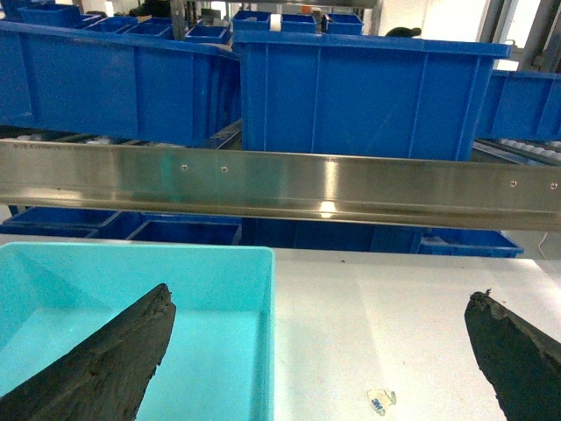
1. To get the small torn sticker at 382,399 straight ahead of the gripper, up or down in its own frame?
It's down.
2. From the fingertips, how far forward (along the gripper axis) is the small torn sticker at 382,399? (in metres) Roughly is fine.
Approximately 0.15 metres.
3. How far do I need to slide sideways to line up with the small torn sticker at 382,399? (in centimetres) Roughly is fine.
That's 9 centimetres right.
